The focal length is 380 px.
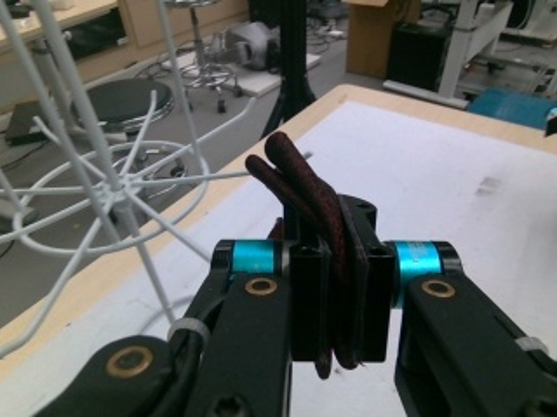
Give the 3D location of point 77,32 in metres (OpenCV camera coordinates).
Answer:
(-1.196, -1.053, 2.271)

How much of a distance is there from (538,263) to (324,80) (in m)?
2.062

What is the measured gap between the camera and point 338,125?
2.165 ft

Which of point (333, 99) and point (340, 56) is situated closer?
point (333, 99)

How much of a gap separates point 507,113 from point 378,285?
1818 mm

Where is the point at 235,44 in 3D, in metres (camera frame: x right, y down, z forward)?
(-0.249, -0.969, 2.228)

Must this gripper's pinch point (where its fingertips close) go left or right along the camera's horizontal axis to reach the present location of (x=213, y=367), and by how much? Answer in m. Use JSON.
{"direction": "left", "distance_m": 0.022}

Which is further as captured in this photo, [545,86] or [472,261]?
[545,86]

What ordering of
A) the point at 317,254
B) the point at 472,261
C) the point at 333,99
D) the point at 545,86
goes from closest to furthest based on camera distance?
the point at 317,254 → the point at 472,261 → the point at 333,99 → the point at 545,86

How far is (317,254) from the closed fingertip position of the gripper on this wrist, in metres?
0.030

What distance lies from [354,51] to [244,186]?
2054 millimetres

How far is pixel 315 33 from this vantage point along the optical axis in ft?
9.717

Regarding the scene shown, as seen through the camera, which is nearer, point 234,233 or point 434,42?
point 234,233

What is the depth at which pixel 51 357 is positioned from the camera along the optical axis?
0.355 meters

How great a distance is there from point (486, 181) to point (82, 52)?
2511 mm

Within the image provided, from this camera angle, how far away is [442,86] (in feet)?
6.644

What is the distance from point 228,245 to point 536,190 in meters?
0.563

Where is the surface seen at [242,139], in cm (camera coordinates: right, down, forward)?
(-17.1, -33.4, 184.6)

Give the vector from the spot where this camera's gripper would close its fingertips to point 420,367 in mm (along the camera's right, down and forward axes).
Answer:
(14, 23, -42)

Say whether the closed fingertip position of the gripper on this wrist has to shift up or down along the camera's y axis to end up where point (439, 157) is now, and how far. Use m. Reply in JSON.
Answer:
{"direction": "up", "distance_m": 0.087}

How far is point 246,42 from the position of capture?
7.297ft

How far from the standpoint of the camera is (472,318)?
62 millimetres

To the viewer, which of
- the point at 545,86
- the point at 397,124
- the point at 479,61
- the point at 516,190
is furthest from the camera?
the point at 479,61

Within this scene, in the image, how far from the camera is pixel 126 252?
455mm

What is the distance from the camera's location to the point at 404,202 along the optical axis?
50.0 cm

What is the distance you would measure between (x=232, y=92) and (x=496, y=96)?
4.486 feet

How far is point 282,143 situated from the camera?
9.0 centimetres
